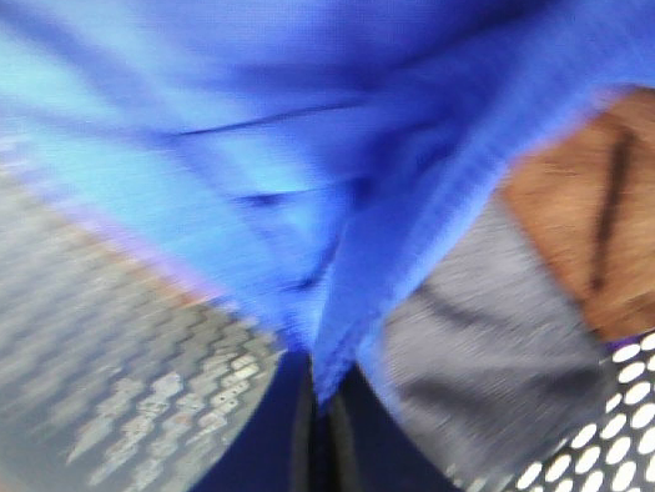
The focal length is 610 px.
### Is point [618, 179] further back in the scene than point [265, 336]?
no

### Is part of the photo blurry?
Yes, much of it is blurred.

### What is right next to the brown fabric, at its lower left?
A grey piece of fabric

### depth from camera for the perforated grey basket near [653, 452]
Roughly is fine.
about 20 cm

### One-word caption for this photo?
Laundry

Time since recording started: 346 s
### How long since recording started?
346 s

